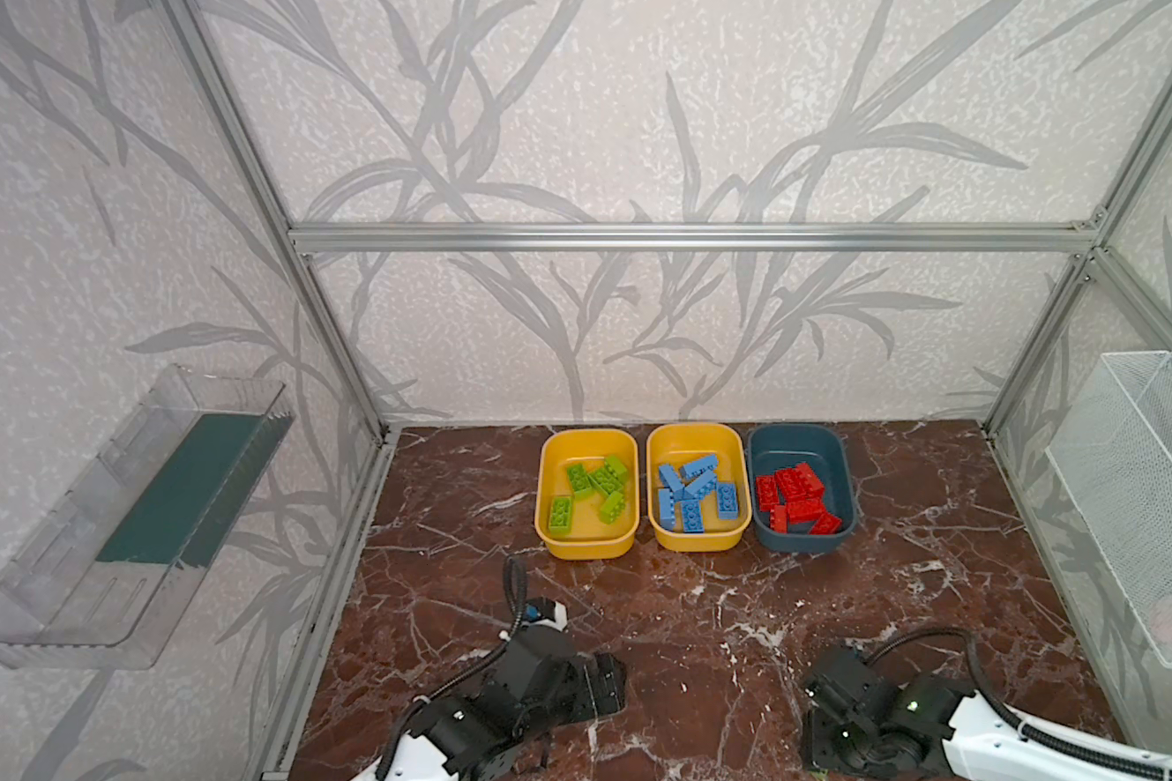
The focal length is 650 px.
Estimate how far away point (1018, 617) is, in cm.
98.2
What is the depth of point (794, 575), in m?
1.029
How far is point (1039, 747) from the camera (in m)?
0.516
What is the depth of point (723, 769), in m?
0.838
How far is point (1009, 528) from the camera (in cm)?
108.4
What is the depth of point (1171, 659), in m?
0.720
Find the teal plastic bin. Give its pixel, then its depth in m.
(832, 465), 1.137 m
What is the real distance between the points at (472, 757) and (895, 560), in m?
0.737
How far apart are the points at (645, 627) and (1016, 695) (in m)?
0.531
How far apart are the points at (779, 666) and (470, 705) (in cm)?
47.1
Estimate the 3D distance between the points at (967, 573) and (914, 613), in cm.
12.2
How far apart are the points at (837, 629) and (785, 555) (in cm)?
14.4
